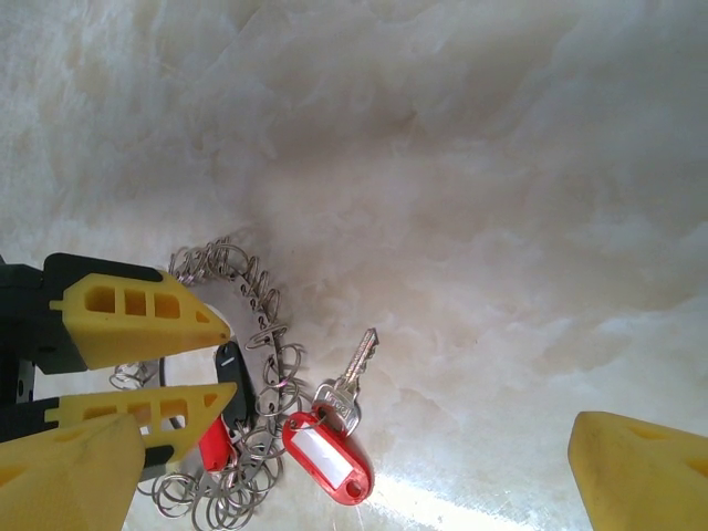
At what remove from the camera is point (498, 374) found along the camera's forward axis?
0.522ft

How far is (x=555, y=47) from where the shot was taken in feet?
0.51

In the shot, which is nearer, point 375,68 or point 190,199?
point 375,68

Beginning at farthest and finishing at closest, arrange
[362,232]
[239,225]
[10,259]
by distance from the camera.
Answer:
1. [10,259]
2. [239,225]
3. [362,232]

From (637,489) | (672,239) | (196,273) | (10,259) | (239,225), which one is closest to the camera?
(637,489)

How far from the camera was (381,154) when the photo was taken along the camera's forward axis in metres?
0.20

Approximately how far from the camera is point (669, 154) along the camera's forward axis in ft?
0.43

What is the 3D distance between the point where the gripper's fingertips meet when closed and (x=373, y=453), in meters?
0.10

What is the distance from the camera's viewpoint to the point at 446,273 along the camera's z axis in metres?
0.17

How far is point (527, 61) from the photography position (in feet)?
0.52

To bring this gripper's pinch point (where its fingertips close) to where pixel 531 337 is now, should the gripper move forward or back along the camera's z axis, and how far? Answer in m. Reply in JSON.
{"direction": "forward", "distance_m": 0.060}

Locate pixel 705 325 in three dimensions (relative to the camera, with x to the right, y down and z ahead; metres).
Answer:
(0.102, 0.016, 0.125)

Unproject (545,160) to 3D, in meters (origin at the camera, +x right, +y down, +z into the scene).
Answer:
(0.068, -0.039, 0.154)

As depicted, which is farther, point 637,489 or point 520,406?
point 520,406

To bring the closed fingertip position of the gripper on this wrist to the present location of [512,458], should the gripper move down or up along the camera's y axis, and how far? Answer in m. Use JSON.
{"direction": "down", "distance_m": 0.032}

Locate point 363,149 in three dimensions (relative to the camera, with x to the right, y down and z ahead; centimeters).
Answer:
(0.4, -5.6, 20.2)

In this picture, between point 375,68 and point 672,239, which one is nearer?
point 672,239

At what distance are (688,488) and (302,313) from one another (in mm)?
173

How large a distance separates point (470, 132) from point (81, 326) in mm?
160

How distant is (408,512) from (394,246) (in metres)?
0.11

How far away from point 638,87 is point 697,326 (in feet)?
0.25

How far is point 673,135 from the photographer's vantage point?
0.13 meters

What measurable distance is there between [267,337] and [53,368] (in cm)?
9.3

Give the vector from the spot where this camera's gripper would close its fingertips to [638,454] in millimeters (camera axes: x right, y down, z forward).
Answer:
(47, -4, -21)

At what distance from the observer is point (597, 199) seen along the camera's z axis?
0.14 metres

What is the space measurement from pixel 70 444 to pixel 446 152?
0.509 feet

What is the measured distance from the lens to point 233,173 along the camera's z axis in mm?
257
